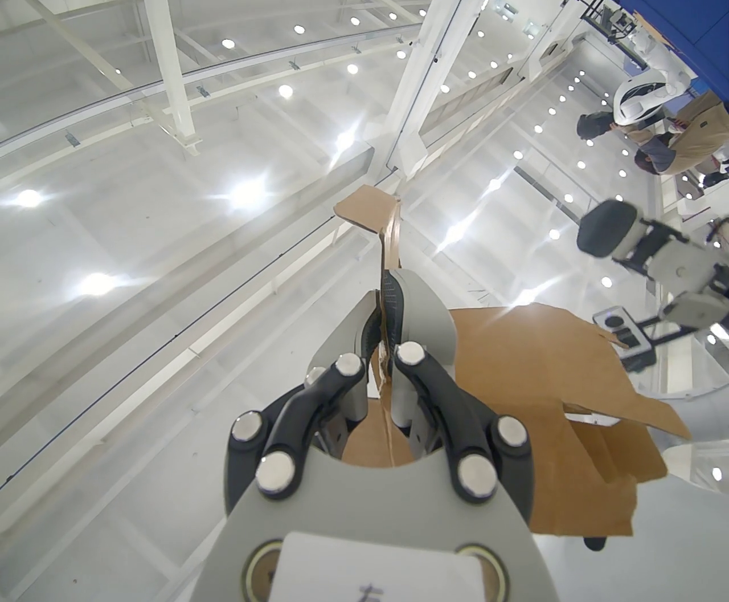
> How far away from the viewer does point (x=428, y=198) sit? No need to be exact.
5.4 meters
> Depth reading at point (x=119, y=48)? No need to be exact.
3.2 meters
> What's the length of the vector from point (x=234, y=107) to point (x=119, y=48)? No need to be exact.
1.7 meters
